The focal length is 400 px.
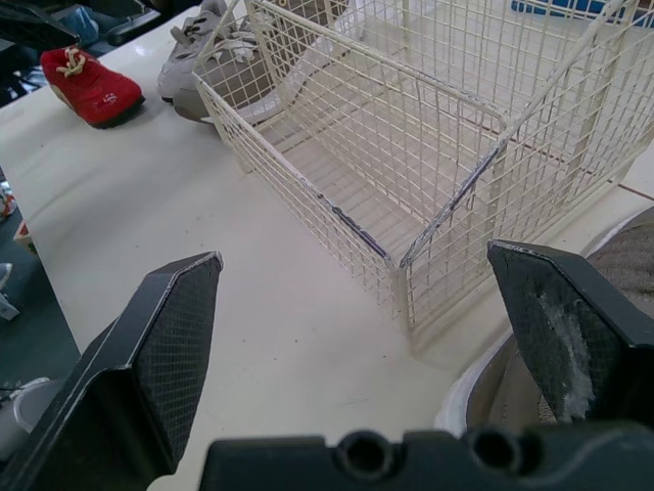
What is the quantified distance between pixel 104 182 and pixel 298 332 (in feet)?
1.026

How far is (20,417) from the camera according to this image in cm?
40.5

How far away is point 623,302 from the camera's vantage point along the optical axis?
65 mm

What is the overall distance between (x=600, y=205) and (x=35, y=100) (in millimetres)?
758

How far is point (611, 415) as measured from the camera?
0.063 m

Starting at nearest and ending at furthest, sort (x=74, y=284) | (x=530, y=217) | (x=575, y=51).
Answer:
(x=575, y=51) → (x=530, y=217) → (x=74, y=284)

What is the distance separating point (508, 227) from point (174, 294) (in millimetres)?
221

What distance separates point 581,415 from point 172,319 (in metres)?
0.073

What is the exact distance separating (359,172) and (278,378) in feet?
0.662

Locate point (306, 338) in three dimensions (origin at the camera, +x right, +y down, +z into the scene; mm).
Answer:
(-14, 64, 275)

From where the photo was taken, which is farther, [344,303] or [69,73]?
[69,73]

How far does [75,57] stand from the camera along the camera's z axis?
464 millimetres

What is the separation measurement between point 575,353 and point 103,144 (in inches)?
22.00

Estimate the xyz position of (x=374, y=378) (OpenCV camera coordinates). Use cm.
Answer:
(3.0, 8.3, 24.7)

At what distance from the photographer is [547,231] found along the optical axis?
278mm

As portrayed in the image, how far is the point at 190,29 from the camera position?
0.471 metres

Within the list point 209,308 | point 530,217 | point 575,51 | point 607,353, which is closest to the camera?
point 607,353

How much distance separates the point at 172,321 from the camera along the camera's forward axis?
7.2 cm

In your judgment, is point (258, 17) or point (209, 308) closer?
point (209, 308)

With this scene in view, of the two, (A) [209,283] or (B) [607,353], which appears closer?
(B) [607,353]

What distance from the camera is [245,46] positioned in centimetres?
38.8

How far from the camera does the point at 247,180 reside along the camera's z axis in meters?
0.396

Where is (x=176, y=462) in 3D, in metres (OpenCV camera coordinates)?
(-0.026, 0.038, 0.069)
